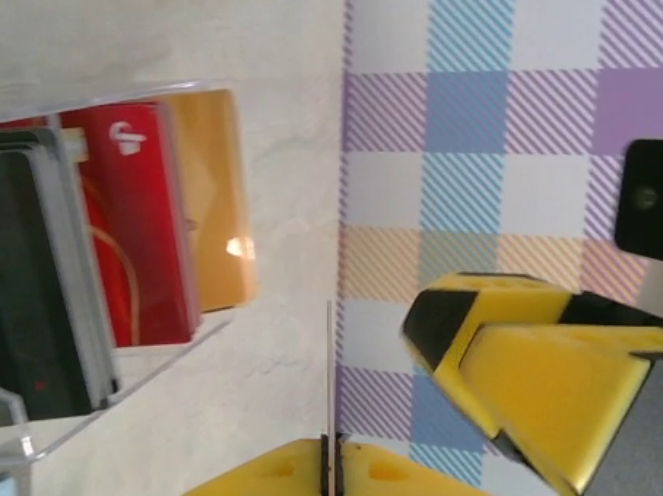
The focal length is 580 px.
Has point [627, 196] got more than 30 cm of space between it and the camera? Yes or no?
Answer: No.
What is the Euclidean distance between point [76, 448] and point [492, 181]? A rough figure will do.
Answer: Estimated: 51 cm.
Does the camera see point [492, 181] from a shorter distance than point [357, 461]? Yes or no?
Answer: No.
Tell me how far into the scene point [361, 202] sits, measured from the camera. A rough figure will do.
Answer: Point [361, 202] sits about 69 cm away.
Depth estimate for point [35, 79], please. A rough figure will do.
Answer: 22 cm or so.
In this picture, how far from the camera is point [76, 448]? A rough figure will do.
Answer: About 25 cm from the camera.
How far away from the viewer does point [300, 206] sit? A rough figure will do.
Answer: It's 50 cm away.
